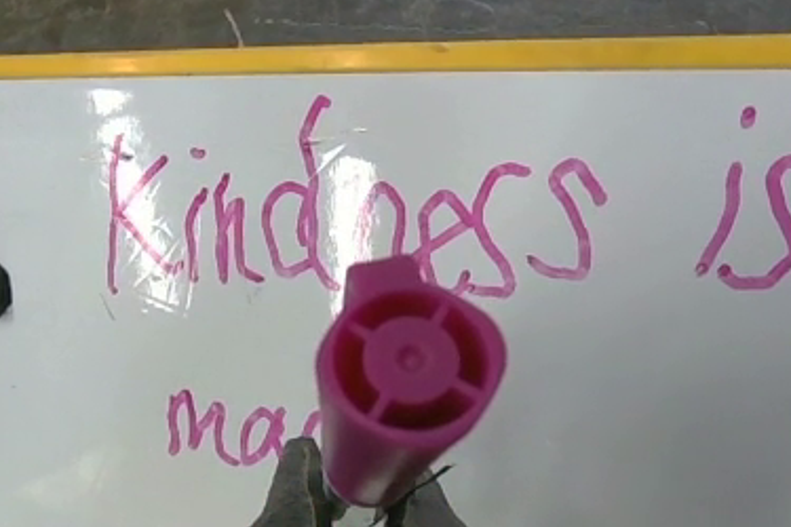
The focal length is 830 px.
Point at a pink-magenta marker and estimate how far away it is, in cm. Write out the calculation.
Location: (410, 363)
Edges: (325, 339), (457, 440)
Span in pixels = sqrt((457 - 325)**2 + (440 - 339)**2) = 166 px
Physical span ~ 1.3 cm
Depth = focal length * physical span / span in pixels = 830 * 1.3 / 166 = 6.5 cm
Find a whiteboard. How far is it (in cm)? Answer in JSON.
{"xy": [766, 283], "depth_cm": 15.2}
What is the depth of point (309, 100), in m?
0.18
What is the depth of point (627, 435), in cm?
17.1
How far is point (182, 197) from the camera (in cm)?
19.9
